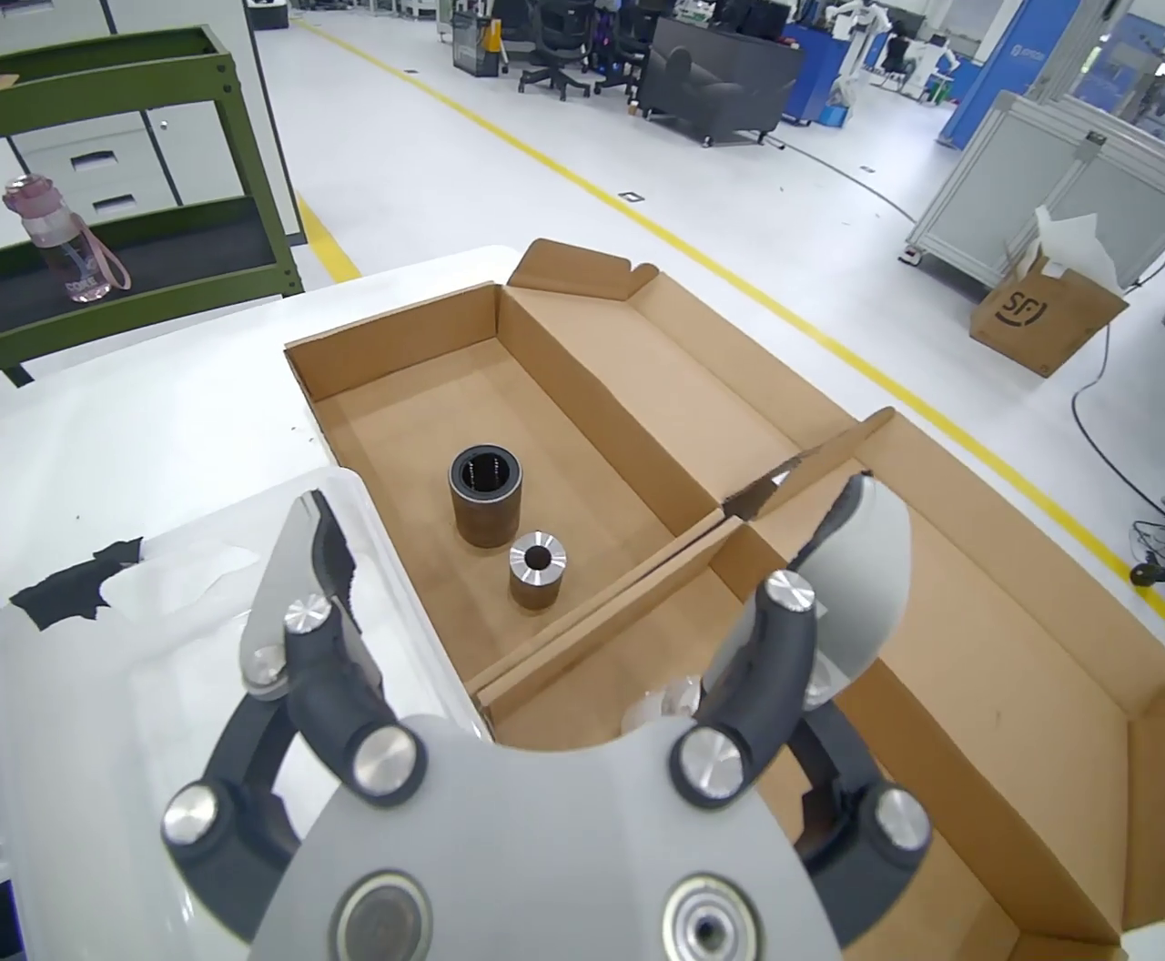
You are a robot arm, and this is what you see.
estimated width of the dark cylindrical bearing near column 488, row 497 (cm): 4.6
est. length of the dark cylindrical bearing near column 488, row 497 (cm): 8.1
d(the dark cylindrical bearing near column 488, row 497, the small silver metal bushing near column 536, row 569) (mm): 62
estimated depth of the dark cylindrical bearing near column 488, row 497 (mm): 288
